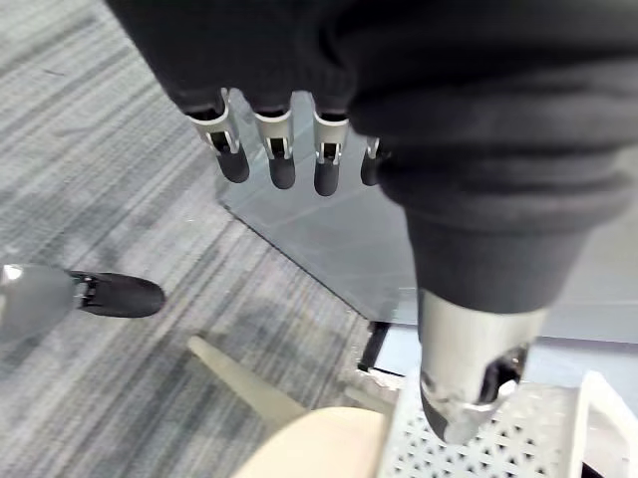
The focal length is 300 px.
- What's the camera's distance to the point at <335, 155>?
[1] 36.1 centimetres
[2] 24.5 centimetres
[3] 16.6 centimetres
- 3
- Could you estimate how far the point at <65, 181> is from the camera?
[1] 190.3 centimetres
[2] 122.2 centimetres
[3] 50.3 centimetres
[4] 78.4 centimetres
- 3
- How far from the point at <65, 181> is the point at <419, 275>?
[1] 234.4 centimetres
[2] 122.2 centimetres
[3] 63.7 centimetres
- 3
- I need the actual distance from the point at <298, 316> to the point at <222, 131>, not the on-screen one.
[1] 60.7 centimetres
[2] 35.2 centimetres
[3] 20.4 centimetres
[4] 11.9 centimetres
- 1
- Which is the more distant of the point at <590, 255> and the point at <222, 131>?
[1] the point at <590, 255>
[2] the point at <222, 131>
- 1
- Say whether the point at <419, 275> is located less than 15 centimetres from the camera that shot this.
[1] No
[2] Yes
- 2
- More than 30 centimetres between the camera and the point at <298, 316>?
[1] No
[2] Yes
- 2
